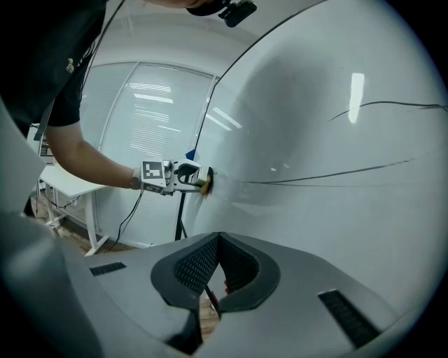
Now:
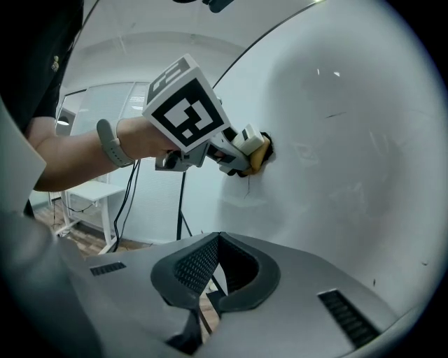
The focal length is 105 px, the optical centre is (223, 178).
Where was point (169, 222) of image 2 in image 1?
[165, 225]
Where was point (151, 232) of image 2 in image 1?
[143, 235]
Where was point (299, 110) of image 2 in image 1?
out of view
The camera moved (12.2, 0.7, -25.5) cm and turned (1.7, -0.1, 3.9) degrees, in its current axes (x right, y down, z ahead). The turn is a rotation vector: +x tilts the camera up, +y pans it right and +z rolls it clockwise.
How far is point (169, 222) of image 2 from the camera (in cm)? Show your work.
Same point in image 1: (165, 225)
Lens distortion: too large to triangulate
Depth ≈ 126.9 cm
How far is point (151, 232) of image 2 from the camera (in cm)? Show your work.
Same point in image 1: (143, 235)
Lens distortion: too large to triangulate
Depth ≈ 119.2 cm
